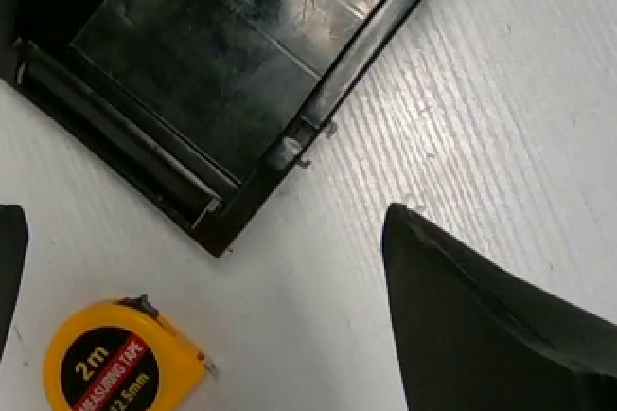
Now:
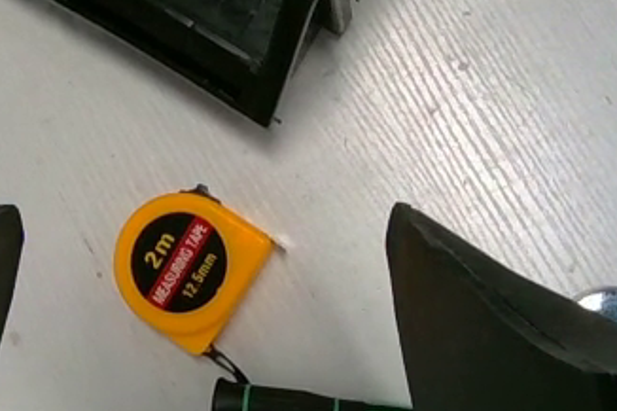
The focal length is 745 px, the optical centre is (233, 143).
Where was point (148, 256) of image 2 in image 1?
[79, 366]
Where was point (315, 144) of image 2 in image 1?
[261, 265]
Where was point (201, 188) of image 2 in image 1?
[141, 299]
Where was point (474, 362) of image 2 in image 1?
on the gripper
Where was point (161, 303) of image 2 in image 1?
out of view
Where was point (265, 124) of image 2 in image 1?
[217, 254]
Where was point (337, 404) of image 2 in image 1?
out of view
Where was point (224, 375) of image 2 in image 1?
out of view
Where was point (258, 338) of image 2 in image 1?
out of view
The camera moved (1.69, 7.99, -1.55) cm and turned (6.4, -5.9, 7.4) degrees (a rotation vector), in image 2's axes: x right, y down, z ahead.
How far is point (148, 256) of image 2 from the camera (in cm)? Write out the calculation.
Match in image 1: (79, 366)
Lens distortion: small
With the camera's turn undone = (79, 366) rotated by (-6.4, 5.9, -7.4) degrees = (189, 470)
Shift in y = 470 - 256 = 214 px
Pixels from centre = 470 - 143 = 327 px
Depth = (focal length * move down - pixels from centre * move ahead) / shift = (745 * 7.99 - 327 * (-1.55)) / 214 = (5952.55 - (-506.85)) / 214 = 6459.4 / 214 = 30.2 cm
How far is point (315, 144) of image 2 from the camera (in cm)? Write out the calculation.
Match in image 1: (261, 265)
Lens distortion: small
With the camera's turn undone = (261, 265) rotated by (-6.4, 5.9, -7.4) degrees = (362, 344)
Shift in y = 344 - 144 = 200 px
Pixels from centre = 344 - 143 = 201 px
Depth = (focal length * move down - pixels from centre * move ahead) / shift = (745 * 7.99 - 201 * (-1.55)) / 200 = (5952.55 - (-311.55)) / 200 = 6264.1 / 200 = 31.3 cm
